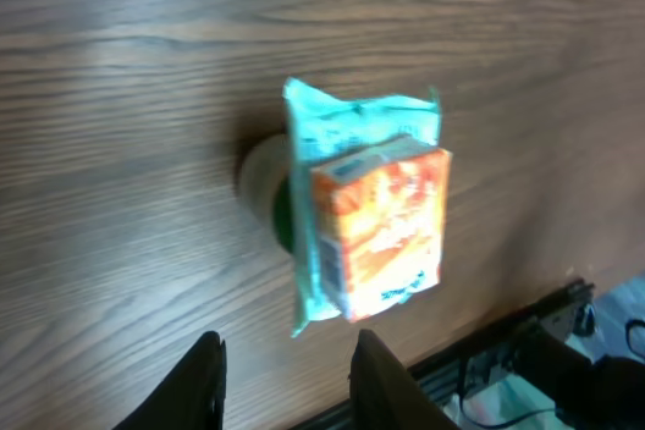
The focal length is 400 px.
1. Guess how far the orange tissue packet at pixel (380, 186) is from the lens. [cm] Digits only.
15.6
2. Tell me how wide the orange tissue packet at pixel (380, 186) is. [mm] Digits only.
58
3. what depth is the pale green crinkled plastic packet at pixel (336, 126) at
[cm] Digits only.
16.7
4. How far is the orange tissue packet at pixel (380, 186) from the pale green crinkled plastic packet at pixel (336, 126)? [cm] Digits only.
3.2
